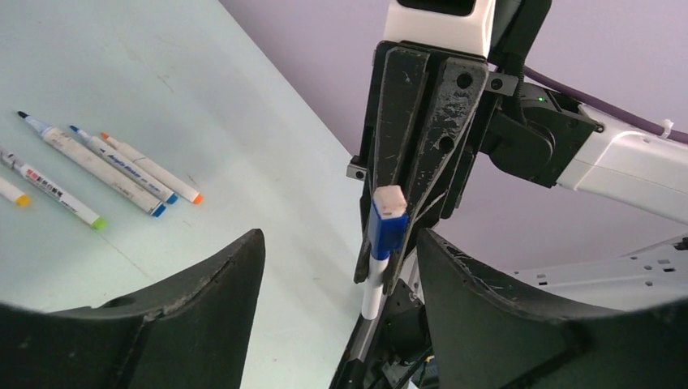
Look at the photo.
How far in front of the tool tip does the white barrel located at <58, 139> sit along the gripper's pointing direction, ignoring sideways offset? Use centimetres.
about 14.7 centimetres
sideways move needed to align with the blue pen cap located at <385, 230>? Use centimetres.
right by 1.8 centimetres
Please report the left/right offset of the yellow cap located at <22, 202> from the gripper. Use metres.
left by 0.247 metres
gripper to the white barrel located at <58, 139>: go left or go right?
left
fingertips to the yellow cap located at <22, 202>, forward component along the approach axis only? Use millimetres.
about 84 millimetres
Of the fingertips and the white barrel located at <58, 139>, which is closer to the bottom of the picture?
the fingertips
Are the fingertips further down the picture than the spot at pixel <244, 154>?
yes
